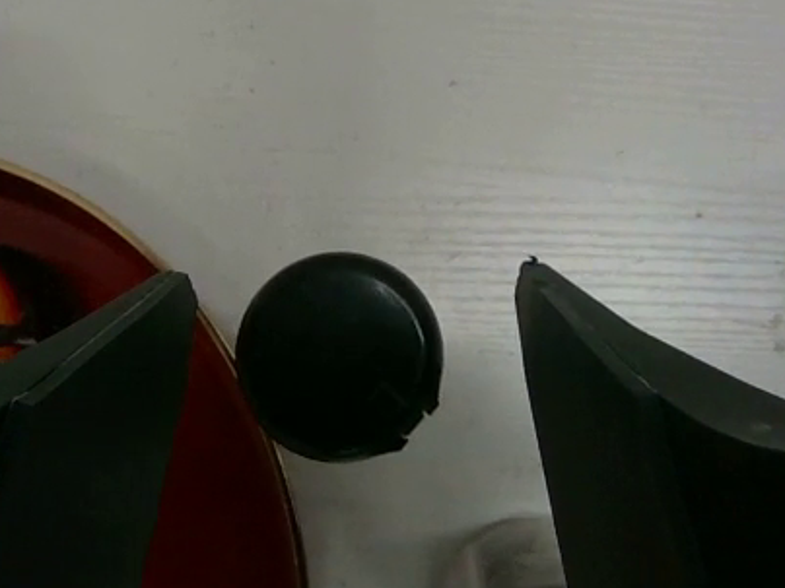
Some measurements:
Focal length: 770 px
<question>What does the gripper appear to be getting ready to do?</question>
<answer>Grasp the round black object</answer>
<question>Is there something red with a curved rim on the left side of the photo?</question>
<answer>Yes, a red item with a curved rim is on the left.</answer>
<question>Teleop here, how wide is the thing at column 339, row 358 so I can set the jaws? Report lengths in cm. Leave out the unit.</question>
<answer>4.0</answer>
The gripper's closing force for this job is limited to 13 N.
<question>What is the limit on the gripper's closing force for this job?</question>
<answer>13 N</answer>
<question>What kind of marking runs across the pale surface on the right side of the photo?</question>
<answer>Thin, wood-grain-like lines</answer>
